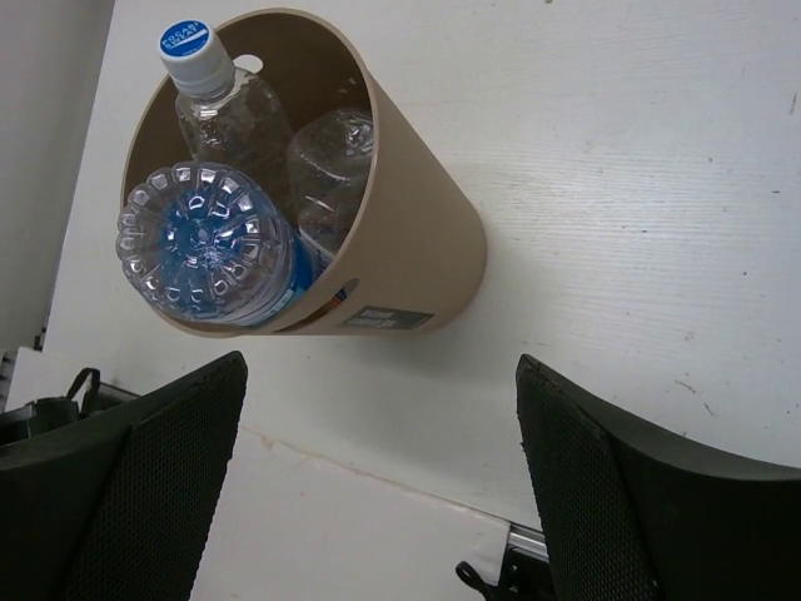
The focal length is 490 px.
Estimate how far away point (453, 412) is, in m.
0.458
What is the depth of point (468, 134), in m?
0.484
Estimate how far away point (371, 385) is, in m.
0.499
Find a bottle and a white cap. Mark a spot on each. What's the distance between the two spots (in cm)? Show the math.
Bottle: pixel (207, 249), depth ~ 18.9 cm
White cap: pixel (195, 59), depth ~ 23.6 cm
Difference across the image ~ 10.1 cm
Depth difference = 23.6 - 18.9 = 4.7 cm
Total distance = sqrt(difference across the image**2 + depth difference**2) = sqrt(10.1**2 + 4.7**2) = 11.1 cm
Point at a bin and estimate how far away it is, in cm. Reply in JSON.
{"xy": [409, 262], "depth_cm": 31.0}
